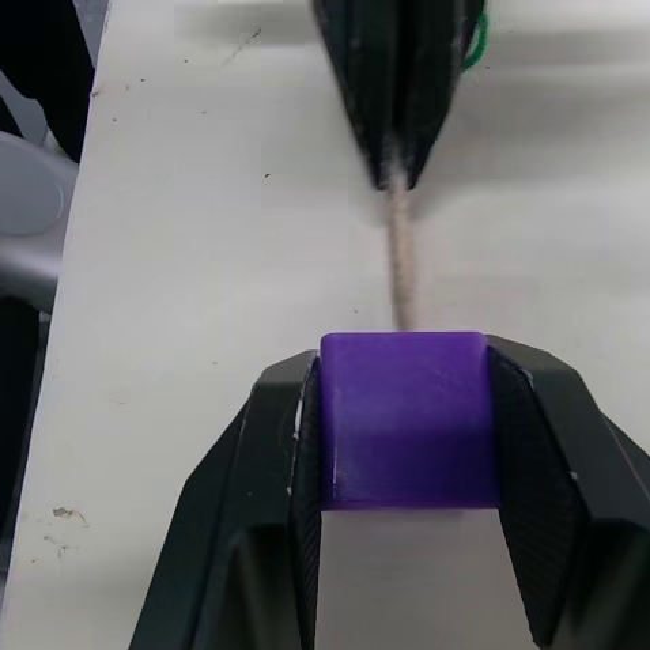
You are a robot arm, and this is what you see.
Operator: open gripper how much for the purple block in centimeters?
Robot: About 2.6 cm
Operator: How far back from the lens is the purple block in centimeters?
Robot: About 8.3 cm
